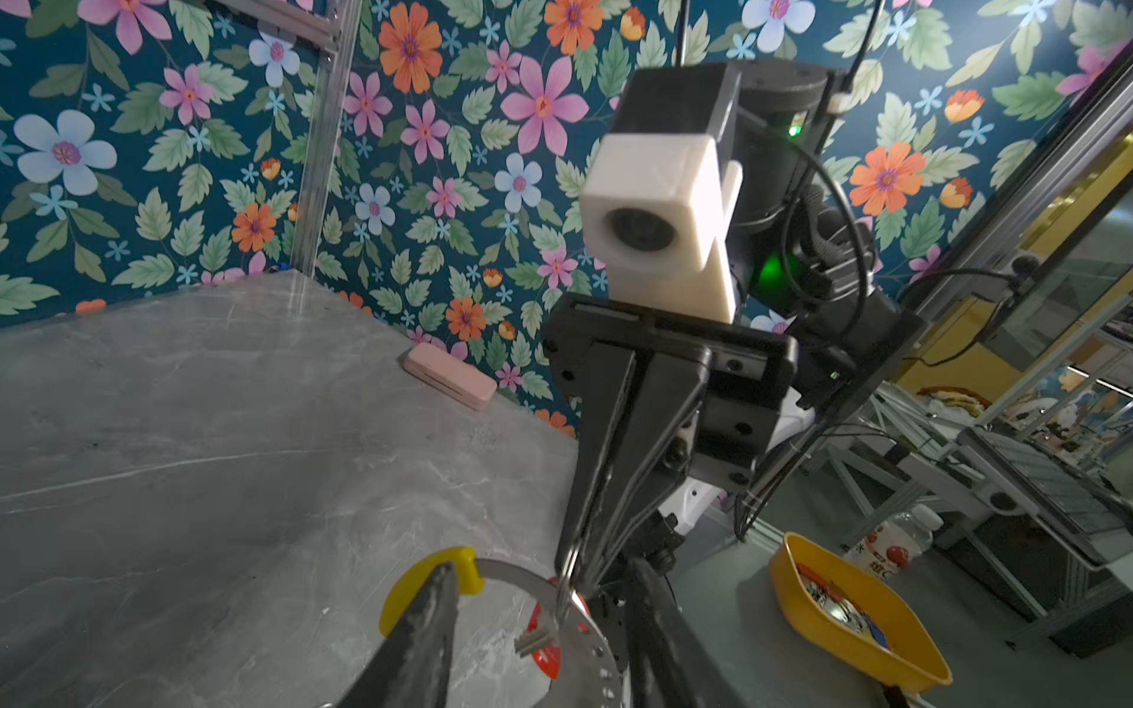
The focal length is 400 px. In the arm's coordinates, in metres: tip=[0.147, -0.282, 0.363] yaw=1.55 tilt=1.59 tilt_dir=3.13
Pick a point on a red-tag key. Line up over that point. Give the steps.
Red-tag key: at (544, 659)
Spot straight below the gripper: below the picture
Error right in the picture ≈ -0.006 m
Error up in the picture ≈ -0.024 m (as if seen from straight overhead; perspective puts the point's pixel above the landing spot)
Picture right, in the arm's axes = (cos(yaw), sin(yaw)) = (cos(1.55), sin(1.55)) = (0.021, 1.000)
Picture up, in the arm's axes = (-sin(yaw), cos(yaw)) = (-1.000, 0.021)
Move = error right * picture right + error up * picture up = -0.006 * (0.021, 1.000) + (-0.024) * (-1.000, 0.021) = (0.024, -0.007) m
Goal = tip + move = (0.147, -0.282) + (0.024, -0.007) = (0.171, -0.289) m
Length of the move = sqrt(0.024^2 + (-0.007)^2) = 0.025 m
Lined up to begin with (within 0.02 m)? 0.025 >= 0.02, so no
